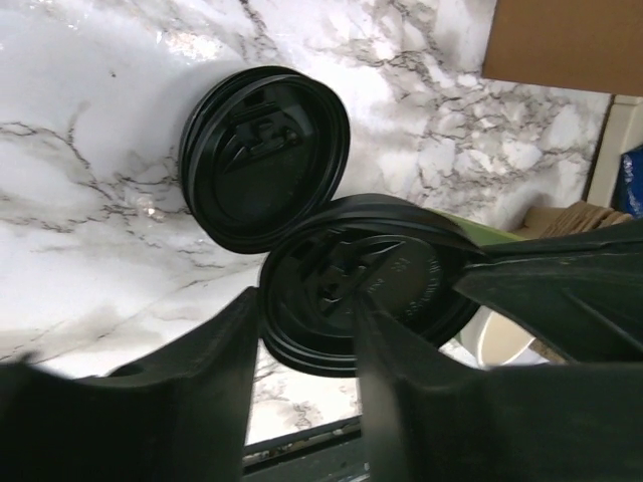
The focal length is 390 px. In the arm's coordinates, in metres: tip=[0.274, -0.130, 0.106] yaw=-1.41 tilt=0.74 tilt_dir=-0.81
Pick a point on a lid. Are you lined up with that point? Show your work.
Lid: at (266, 138)
Spot straight below the gripper: (297, 287)
Offset right in the picture: about 0.024 m (measured in the arm's xy plane; from this camera angle, the point appears left of the landing spot)
Offset up in the picture: about 0.044 m
Picture right, in the arm's axes = (cos(yaw), sin(yaw)) = (cos(-1.41), sin(-1.41)) = (0.160, -0.987)
Picture up, in the arm's axes = (-sin(yaw), cos(yaw)) = (0.987, 0.160)
Move = offset right * picture right + offset up * picture up = 0.024 * (0.160, -0.987) + 0.044 * (0.987, 0.160) = (0.047, -0.017) m
Target = tip + move = (0.274, -0.130) + (0.047, -0.017) = (0.321, -0.147) m
Distance to move = sqrt(0.047^2 + (-0.017)^2) = 0.050 m
Lined up (within 0.02 m)? 0.050 >= 0.02, so no
